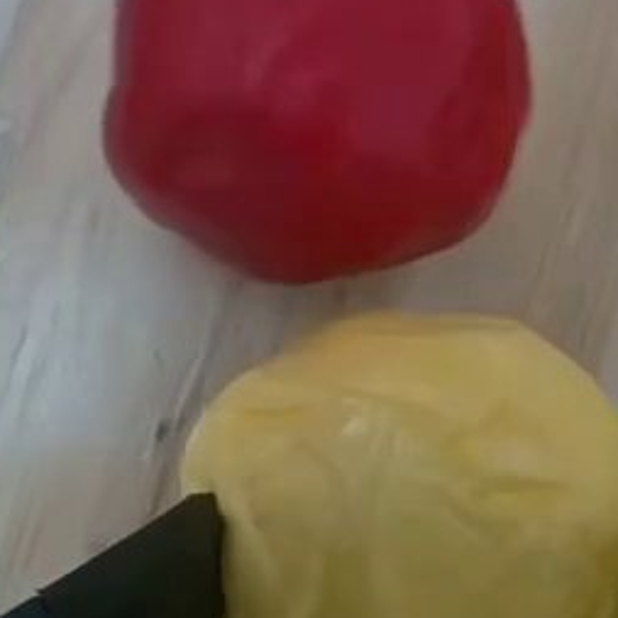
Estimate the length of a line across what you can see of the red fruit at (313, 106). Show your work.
Actual span ≈ 5.9 cm
Opposite edges: (108, 106), (528, 106)
Span in pixels = 528 − 108 = 420 px
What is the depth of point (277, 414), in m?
0.10
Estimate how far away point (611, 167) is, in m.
0.16
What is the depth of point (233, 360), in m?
0.15
